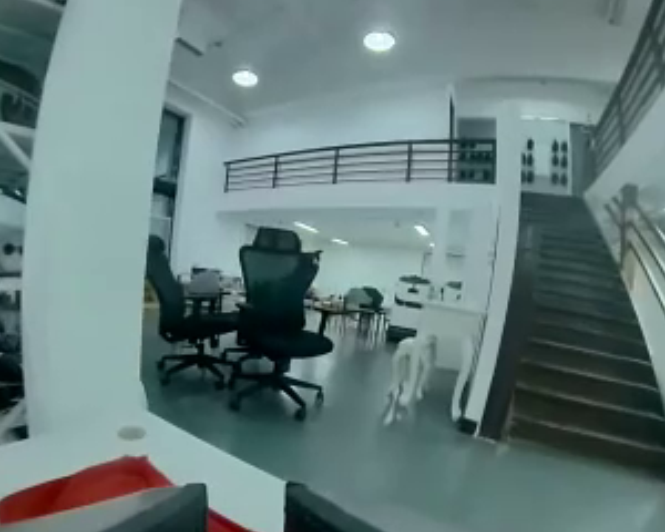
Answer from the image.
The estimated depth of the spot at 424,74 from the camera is 612.5 cm.
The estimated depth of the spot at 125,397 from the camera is 70.5 cm.
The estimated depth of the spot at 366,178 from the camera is 657.5 cm.
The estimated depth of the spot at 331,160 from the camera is 673.0 cm.
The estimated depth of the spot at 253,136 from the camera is 740.1 cm.
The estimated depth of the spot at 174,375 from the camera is 215.8 cm.
